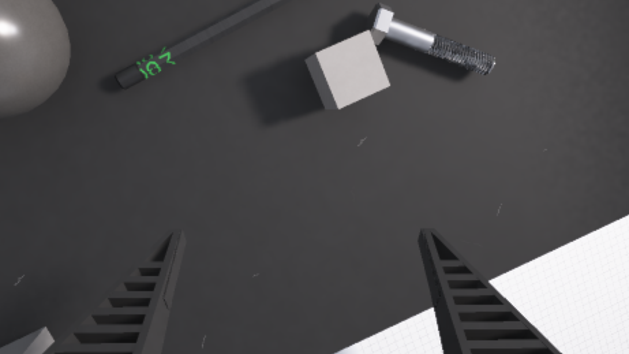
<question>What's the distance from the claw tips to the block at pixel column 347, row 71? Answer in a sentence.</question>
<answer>The gap from the gripper tips to the block at pixel column 347, row 71 is around 10.5 centimeters.</answer>
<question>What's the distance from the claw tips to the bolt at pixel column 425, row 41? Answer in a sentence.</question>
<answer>The gap from the gripper tips to the bolt at pixel column 425, row 41 is around 14.9 centimeters.</answer>
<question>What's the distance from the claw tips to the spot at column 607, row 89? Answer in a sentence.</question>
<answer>The gap from the gripper tips to the spot at column 607, row 89 is around 25.3 centimeters.</answer>
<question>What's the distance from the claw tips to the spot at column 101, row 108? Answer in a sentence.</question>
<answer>The gap from the gripper tips to the spot at column 101, row 108 is around 14.6 centimeters.</answer>
